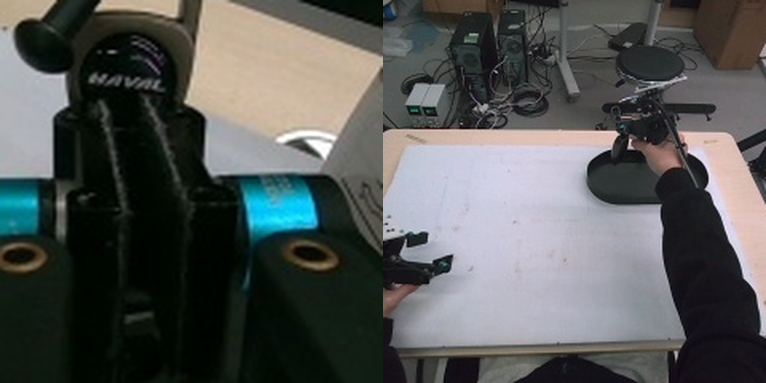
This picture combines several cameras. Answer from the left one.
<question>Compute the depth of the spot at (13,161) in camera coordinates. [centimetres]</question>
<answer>28.3</answer>
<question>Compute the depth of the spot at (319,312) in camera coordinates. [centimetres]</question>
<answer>6.6</answer>
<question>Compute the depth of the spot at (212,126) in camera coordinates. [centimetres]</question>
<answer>30.1</answer>
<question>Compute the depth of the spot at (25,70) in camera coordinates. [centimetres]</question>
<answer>30.7</answer>
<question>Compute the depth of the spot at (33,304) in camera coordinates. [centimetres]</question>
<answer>6.3</answer>
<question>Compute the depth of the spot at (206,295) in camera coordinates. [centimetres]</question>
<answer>8.5</answer>
